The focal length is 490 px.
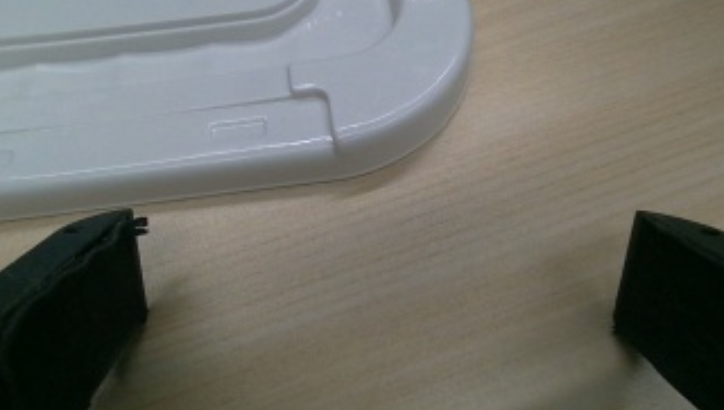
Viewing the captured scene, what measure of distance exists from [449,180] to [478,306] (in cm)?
2.9

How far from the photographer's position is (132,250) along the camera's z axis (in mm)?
79

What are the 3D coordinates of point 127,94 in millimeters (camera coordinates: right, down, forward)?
(-54, -26, 109)

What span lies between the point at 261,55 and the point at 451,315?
0.247ft

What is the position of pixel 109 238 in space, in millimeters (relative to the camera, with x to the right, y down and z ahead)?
(-39, 5, 74)

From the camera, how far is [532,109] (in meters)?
0.122

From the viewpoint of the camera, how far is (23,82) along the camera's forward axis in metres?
0.113

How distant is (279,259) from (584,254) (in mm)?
65

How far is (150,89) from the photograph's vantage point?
110 mm

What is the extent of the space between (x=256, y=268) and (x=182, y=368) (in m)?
0.024

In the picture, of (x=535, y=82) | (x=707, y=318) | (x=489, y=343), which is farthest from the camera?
(x=535, y=82)

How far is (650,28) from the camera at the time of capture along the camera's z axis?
0.444 ft

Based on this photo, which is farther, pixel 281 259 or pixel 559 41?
pixel 559 41

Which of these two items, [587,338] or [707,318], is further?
[587,338]

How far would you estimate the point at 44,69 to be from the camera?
11.5 cm

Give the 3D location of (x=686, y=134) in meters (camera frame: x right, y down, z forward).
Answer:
(0.077, -0.017, 0.121)

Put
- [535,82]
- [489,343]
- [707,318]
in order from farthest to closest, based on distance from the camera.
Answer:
[535,82] > [489,343] > [707,318]

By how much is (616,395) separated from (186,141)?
0.099 m

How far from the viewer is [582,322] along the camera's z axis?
0.100 m

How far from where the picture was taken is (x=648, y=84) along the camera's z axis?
12.7cm

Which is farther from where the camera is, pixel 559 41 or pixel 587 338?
pixel 559 41

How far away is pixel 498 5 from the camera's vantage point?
13.7 cm

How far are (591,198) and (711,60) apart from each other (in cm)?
5.6
